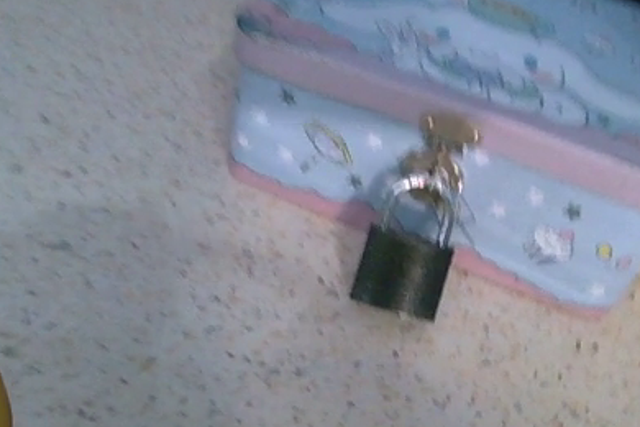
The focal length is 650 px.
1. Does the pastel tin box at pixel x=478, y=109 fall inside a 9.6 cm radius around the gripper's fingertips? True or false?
False.
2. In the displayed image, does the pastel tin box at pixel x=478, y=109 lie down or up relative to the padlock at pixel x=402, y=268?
Up.
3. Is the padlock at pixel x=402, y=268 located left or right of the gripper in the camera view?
Right.
